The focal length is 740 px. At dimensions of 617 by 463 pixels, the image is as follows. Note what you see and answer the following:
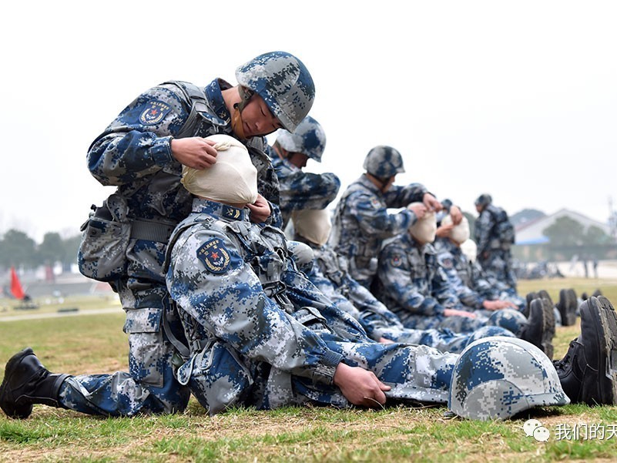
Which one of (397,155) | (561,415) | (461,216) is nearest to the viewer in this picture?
(561,415)

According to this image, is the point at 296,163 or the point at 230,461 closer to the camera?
the point at 230,461

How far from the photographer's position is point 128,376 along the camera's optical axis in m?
4.21

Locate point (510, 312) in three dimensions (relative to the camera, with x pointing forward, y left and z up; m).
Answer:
(7.09, -1.94, -0.78)

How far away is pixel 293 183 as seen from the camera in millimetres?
6474

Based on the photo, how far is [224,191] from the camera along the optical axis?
13.2 ft

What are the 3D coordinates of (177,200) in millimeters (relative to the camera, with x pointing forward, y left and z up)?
(4356, 771, 182)

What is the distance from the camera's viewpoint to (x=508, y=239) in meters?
13.9

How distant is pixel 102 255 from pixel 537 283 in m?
33.9

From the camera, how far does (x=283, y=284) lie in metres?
4.36

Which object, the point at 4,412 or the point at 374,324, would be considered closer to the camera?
the point at 4,412

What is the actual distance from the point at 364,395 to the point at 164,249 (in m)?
1.49

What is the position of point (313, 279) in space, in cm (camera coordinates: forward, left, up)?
(595, -4, -38)

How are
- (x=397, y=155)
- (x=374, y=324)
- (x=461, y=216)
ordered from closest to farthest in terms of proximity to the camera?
1. (x=374, y=324)
2. (x=397, y=155)
3. (x=461, y=216)

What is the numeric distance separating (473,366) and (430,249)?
5305 mm

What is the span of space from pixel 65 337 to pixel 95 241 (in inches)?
372

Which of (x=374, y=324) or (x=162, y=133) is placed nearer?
(x=162, y=133)

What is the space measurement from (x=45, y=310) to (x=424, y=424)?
104 ft

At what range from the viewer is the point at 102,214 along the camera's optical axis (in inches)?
171

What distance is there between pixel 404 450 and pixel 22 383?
8.50 feet

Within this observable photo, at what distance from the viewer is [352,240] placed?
7.71 metres

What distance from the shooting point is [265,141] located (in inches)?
199

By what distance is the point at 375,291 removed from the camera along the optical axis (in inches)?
318
